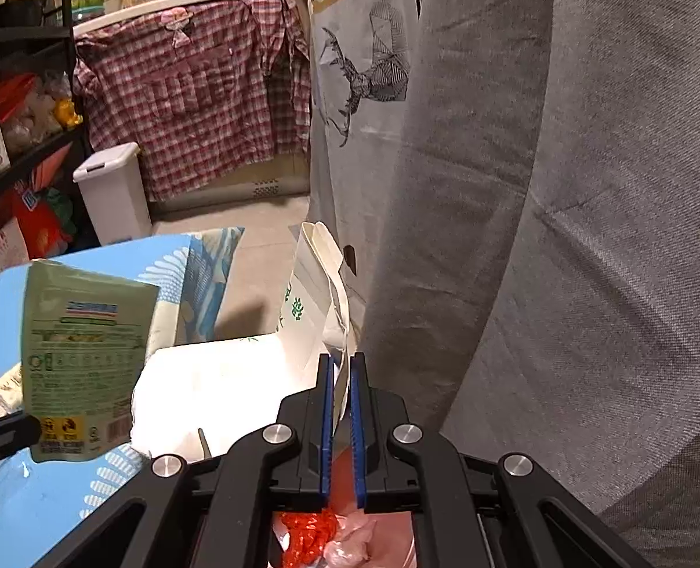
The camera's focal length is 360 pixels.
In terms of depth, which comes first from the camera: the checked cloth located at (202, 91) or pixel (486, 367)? Pixel (486, 367) is the nearer one.
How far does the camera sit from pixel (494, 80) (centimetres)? I'd estimate 19.8 centimetres.
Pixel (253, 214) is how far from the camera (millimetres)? It's roughly 1263 millimetres from the lens.
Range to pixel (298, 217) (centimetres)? Pixel (298, 217) sits about 123.8 centimetres away.
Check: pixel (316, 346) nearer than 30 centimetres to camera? Yes.
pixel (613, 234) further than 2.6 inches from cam Yes.
